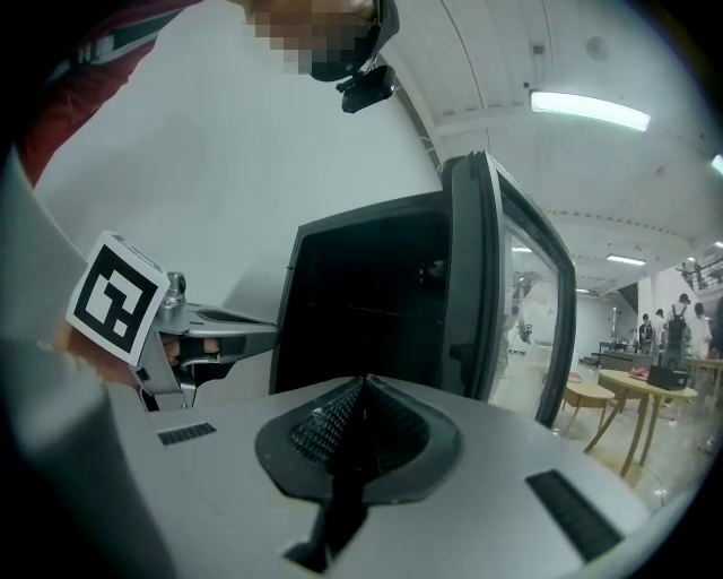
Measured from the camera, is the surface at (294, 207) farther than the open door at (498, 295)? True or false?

True

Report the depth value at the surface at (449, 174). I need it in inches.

7.4 in from the camera.

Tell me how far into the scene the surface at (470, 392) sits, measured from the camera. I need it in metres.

0.119 m from the camera.

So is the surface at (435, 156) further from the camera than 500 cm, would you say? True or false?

False

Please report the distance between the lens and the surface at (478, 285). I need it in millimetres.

The surface at (478, 285) sits about 136 mm away.

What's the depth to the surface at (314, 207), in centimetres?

The surface at (314, 207) sits about 72.0 cm away.

